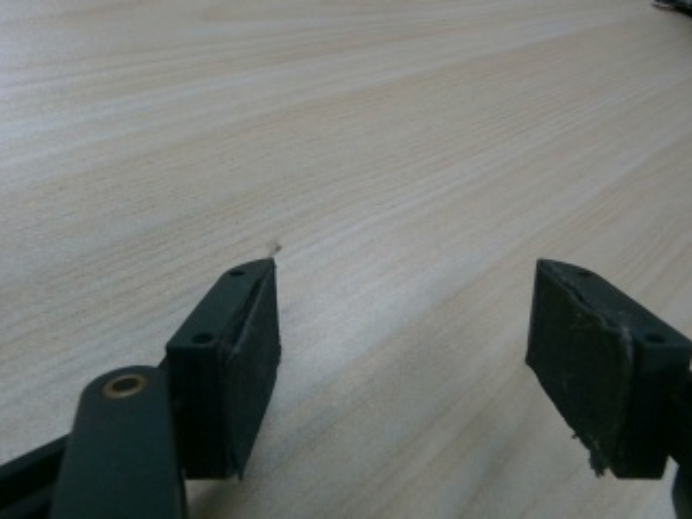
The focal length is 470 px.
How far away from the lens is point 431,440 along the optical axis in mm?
113

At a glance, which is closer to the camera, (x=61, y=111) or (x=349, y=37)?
(x=61, y=111)

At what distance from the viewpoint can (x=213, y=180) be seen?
0.142m

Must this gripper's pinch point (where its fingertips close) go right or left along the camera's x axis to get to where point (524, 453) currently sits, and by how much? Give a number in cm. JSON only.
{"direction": "right", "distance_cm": 3.0}

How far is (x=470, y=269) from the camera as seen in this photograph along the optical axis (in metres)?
0.150

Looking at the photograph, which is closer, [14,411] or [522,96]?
[14,411]

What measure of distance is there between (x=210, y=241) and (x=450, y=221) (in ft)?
0.262

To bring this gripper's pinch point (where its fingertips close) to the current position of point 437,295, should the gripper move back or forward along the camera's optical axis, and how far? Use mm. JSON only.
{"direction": "forward", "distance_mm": 28}

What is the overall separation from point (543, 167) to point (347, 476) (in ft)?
0.508

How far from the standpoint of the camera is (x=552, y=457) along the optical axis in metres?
0.118

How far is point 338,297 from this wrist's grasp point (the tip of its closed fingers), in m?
0.025

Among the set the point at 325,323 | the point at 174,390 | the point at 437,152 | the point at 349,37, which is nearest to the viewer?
the point at 174,390

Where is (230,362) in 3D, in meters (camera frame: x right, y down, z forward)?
(-0.016, 0.015, 0.067)

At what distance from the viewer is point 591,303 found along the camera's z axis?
0.251 ft

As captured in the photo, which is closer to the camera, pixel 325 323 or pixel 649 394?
pixel 649 394

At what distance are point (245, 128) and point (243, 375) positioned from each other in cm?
10.8

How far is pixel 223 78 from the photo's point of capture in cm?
17.2

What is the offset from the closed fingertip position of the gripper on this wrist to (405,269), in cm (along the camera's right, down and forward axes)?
(0.3, -0.4, 3.0)

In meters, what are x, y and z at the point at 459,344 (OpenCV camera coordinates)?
(0.032, 0.024, 0.131)

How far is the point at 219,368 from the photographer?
0.065 m

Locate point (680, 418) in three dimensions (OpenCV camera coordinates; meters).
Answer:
(0.047, 0.023, 0.064)

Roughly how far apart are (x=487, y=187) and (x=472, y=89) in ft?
0.224

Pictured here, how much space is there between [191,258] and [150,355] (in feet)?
0.093

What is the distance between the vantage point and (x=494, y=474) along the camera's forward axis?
11.1cm

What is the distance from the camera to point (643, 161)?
0.226m

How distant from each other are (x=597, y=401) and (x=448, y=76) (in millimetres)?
185

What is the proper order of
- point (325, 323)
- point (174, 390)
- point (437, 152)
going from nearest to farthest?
point (174, 390) → point (325, 323) → point (437, 152)
